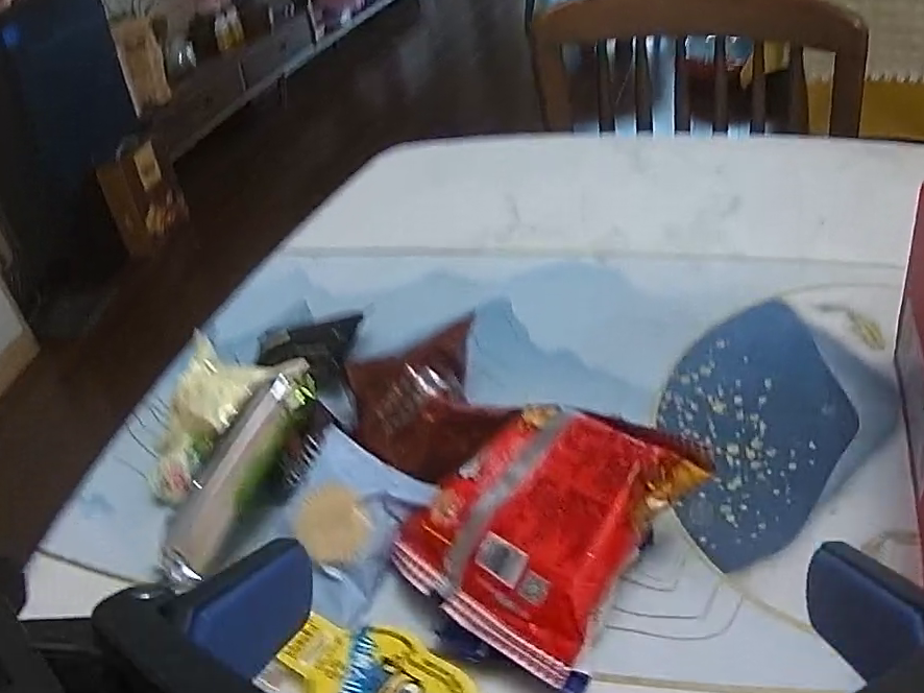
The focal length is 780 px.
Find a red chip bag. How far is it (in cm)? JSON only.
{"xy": [525, 542], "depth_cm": 28.3}
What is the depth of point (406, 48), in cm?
343.0
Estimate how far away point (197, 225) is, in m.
2.245
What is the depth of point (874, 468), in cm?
34.5
